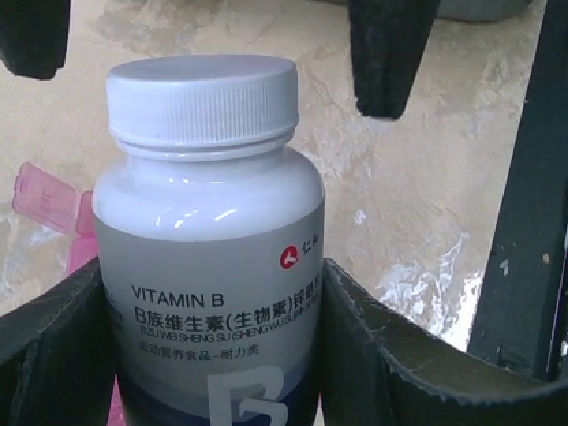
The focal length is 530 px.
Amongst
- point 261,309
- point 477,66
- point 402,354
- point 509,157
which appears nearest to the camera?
point 402,354

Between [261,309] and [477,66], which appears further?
[477,66]

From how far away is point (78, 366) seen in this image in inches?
4.05

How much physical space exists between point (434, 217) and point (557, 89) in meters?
0.127

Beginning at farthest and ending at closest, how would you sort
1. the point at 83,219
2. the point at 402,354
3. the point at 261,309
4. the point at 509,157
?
the point at 509,157, the point at 83,219, the point at 261,309, the point at 402,354

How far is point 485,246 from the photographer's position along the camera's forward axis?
296 millimetres

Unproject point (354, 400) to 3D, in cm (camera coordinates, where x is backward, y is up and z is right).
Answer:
(-9.7, -3.3, 1.2)

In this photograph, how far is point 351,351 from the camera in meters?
0.099

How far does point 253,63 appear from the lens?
4.27 inches

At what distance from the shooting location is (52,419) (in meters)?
0.090

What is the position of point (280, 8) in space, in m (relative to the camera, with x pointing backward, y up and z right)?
(-0.371, 0.145, -0.002)

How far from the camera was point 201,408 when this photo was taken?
0.362 feet

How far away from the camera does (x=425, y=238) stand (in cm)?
29.9

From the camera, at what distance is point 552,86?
1.129 feet

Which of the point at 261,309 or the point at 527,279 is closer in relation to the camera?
the point at 261,309

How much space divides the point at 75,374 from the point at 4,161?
0.896ft

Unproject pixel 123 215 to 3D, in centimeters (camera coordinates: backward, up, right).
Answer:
(-10.2, 0.0, -3.1)

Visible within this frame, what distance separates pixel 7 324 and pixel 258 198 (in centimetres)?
5.1

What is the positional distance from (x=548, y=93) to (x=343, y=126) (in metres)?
0.133

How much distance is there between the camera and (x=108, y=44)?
364mm

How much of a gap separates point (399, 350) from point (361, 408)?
0.014 m

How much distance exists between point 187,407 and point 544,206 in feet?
0.876

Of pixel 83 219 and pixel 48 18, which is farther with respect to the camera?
pixel 83 219
